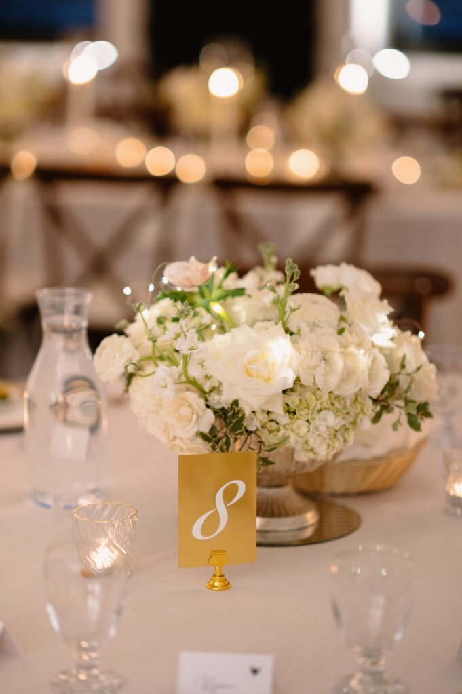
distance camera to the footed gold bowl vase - 1.76 meters
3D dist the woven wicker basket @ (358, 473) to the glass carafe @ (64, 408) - 0.38 meters
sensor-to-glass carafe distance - 1.86 meters
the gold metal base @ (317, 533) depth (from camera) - 1.76 meters
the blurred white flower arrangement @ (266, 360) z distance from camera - 1.58 meters
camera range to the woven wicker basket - 1.87 meters
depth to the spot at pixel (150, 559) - 1.69 meters
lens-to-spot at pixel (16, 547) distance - 1.72 meters
